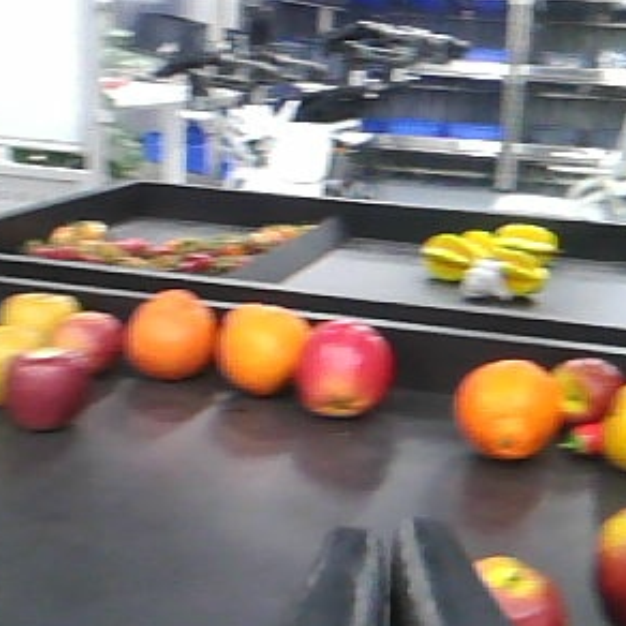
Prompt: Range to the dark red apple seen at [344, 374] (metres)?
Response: 1.017 metres.

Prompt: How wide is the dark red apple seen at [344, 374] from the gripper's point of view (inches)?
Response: 3.7 inches

